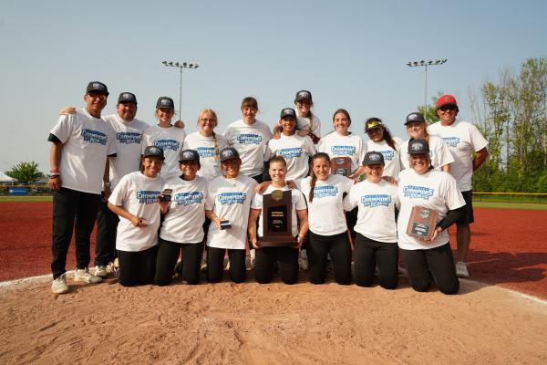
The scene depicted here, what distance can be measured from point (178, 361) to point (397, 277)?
2874mm

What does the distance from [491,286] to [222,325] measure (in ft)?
11.2

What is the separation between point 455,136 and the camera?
513 cm

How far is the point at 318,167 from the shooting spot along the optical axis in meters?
4.78

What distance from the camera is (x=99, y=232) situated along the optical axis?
504 cm

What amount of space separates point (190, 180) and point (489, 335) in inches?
142

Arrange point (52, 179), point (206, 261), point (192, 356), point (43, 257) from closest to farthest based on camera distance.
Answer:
point (192, 356), point (52, 179), point (206, 261), point (43, 257)

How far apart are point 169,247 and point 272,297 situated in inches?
56.8

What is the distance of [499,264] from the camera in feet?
20.4

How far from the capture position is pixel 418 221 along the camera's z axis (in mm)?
4344

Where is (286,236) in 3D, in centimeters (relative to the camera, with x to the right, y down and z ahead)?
(17, 69, 474)

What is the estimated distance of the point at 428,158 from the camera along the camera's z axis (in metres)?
4.49

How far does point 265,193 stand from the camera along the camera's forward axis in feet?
15.9

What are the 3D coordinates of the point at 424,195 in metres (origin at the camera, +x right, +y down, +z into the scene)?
(1.80, 0.16, 4.44)

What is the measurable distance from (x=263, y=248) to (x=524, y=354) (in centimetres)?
288

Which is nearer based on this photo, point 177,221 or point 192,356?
point 192,356

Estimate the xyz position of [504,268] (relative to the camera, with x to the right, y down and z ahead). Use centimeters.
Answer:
(361, 135, 581)

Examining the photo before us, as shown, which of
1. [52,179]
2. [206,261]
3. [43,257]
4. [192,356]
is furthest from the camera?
[43,257]

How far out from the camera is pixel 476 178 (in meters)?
34.5

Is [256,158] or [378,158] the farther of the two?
[256,158]

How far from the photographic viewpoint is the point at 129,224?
14.9 feet

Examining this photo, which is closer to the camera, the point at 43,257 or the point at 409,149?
the point at 409,149

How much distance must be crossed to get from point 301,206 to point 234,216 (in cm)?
87
